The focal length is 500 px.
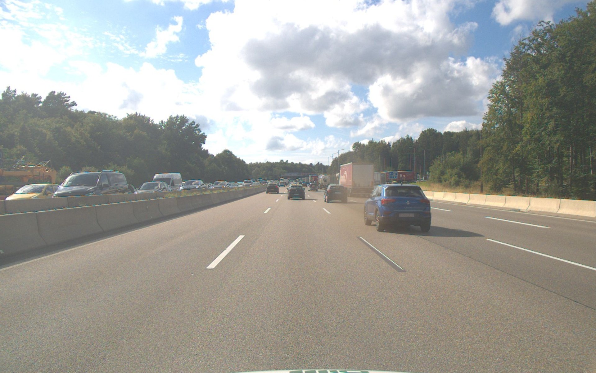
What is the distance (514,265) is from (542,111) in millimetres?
70641

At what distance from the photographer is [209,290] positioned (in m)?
7.30

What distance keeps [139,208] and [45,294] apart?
12.8m

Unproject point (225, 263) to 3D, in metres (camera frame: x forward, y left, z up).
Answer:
(9.79, 1.52, -1.48)

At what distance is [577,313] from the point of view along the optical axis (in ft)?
19.9

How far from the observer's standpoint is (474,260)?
10.4 m

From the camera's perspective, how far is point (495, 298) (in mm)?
6873

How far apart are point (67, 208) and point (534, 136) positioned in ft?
253

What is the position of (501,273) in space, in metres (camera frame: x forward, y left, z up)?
(8.80, -3.48, -1.50)

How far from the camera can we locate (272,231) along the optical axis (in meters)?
16.6

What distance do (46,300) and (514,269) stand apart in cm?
768

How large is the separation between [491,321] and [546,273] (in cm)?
369

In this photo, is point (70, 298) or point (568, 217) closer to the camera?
point (70, 298)

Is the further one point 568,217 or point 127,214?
point 568,217

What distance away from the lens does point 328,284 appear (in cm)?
772

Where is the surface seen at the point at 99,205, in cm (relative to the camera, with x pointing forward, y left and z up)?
(1771, 719, -73)

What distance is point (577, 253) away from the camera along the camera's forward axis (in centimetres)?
1150

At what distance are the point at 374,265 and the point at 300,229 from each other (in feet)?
25.4

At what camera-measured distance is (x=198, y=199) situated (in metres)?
30.9

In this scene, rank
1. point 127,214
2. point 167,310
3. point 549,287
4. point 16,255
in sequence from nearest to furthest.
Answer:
point 167,310
point 549,287
point 16,255
point 127,214

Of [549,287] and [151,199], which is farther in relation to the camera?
[151,199]

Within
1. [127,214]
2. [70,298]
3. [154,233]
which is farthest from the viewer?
[127,214]

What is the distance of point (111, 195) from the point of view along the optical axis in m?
20.0
